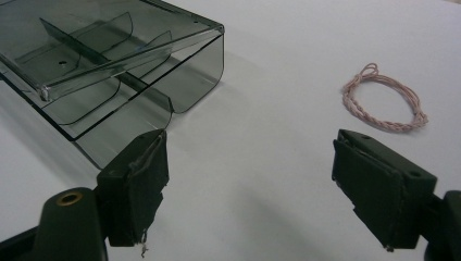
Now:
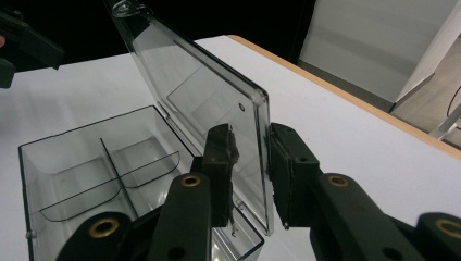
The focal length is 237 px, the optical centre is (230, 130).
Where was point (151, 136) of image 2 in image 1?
[97, 19]
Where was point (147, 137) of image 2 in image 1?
[93, 21]
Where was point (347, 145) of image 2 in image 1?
out of view
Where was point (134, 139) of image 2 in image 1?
[79, 23]
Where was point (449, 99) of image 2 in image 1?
out of view
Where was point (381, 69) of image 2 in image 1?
out of view
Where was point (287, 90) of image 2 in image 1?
out of view
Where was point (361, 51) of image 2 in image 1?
out of view
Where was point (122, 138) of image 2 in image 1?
[65, 20]
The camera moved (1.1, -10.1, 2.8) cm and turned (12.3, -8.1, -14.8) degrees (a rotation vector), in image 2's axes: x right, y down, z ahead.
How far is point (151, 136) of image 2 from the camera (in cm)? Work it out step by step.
In image 1: (97, 19)
Lens distortion: small
Without the rotation = (97, 19) rotated by (-12.3, 8.1, 14.8) degrees = (168, 58)
Shift in y = 58 - 136 = -78 px
Pixels from centre = 58 - 130 = -72 px
Depth = (focal length * move down - pixels from centre * move ahead) / shift = (237 * (-10.1) - (-72) * 2.8) / (-78) = (-2393.7 - (-201.6)) / (-78) = -2192.1 / (-78) = 28.1 cm
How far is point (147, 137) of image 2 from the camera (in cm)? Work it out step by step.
In image 1: (93, 21)
Lens distortion: small
Without the rotation = (93, 21) rotated by (-12.3, 8.1, 14.8) degrees = (164, 59)
Shift in y = 59 - 137 = -78 px
Pixels from centre = 59 - 130 = -71 px
Depth = (focal length * move down - pixels from centre * move ahead) / shift = (237 * (-10.1) - (-71) * 2.8) / (-78) = (-2393.7 - (-198.8)) / (-78) = -2194.9 / (-78) = 28.1 cm
